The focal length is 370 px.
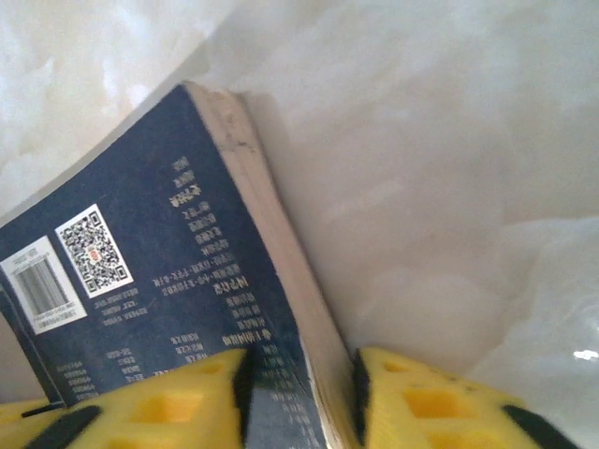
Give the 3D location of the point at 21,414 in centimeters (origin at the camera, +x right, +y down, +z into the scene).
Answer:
(-10.8, 7.2, 14.2)

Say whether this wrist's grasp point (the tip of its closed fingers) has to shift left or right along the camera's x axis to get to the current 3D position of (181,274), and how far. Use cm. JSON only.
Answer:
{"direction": "left", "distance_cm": 3.1}

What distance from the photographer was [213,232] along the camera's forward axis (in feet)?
0.282

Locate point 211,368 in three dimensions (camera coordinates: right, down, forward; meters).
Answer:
(-0.019, 0.031, 0.080)

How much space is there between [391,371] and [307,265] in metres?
0.031

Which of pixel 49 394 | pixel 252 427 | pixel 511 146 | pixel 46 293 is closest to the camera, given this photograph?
pixel 511 146

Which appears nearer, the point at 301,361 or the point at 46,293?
the point at 301,361

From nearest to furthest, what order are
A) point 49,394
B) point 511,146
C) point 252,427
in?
point 511,146, point 252,427, point 49,394

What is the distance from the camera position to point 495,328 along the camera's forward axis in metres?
0.080

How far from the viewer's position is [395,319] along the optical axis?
89 mm

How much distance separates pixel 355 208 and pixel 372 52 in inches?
1.31

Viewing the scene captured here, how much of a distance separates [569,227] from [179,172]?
0.082 metres

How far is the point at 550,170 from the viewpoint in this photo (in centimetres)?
6.9

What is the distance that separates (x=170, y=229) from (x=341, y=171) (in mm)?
44

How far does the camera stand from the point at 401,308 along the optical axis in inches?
3.44

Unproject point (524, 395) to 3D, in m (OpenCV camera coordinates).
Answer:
(0.050, 0.037, 0.081)

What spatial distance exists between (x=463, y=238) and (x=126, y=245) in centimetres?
8.5

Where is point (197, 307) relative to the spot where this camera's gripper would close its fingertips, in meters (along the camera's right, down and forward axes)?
(-0.027, -0.015, 0.001)

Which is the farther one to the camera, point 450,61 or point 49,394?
point 49,394

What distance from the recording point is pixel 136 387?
71 millimetres

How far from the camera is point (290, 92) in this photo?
0.085 metres

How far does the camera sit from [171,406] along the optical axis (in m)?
0.072

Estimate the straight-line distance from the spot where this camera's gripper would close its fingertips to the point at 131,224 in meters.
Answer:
0.058

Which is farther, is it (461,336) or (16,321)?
(16,321)

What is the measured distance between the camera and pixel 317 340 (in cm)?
8.7

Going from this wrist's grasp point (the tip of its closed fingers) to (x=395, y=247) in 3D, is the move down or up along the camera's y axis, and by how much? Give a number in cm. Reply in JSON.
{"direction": "up", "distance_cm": 3.1}
